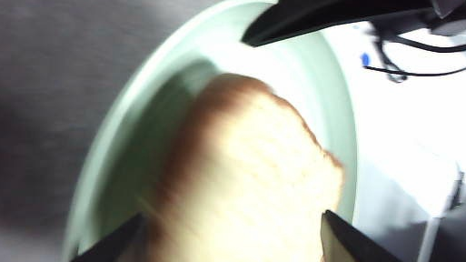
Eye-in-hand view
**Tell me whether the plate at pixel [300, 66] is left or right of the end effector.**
Right

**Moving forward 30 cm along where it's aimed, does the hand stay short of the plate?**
No

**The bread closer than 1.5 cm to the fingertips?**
No

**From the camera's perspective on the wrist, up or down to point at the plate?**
Up

